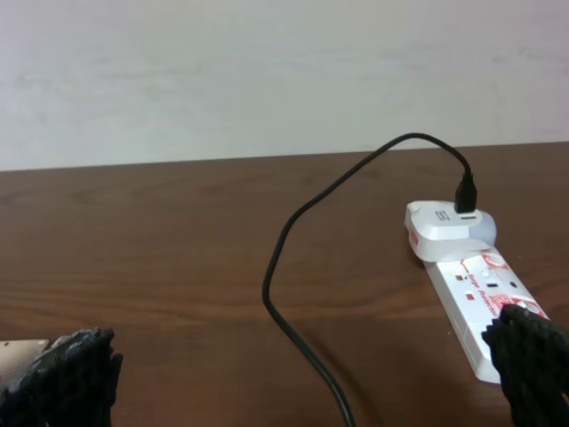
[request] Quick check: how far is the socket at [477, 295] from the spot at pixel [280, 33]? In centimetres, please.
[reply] 41.6
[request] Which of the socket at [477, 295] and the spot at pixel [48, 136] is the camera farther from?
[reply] spot at pixel [48, 136]
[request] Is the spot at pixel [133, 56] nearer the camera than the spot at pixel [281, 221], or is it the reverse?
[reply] spot at pixel [281, 221]
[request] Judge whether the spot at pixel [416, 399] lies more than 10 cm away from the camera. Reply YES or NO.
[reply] YES
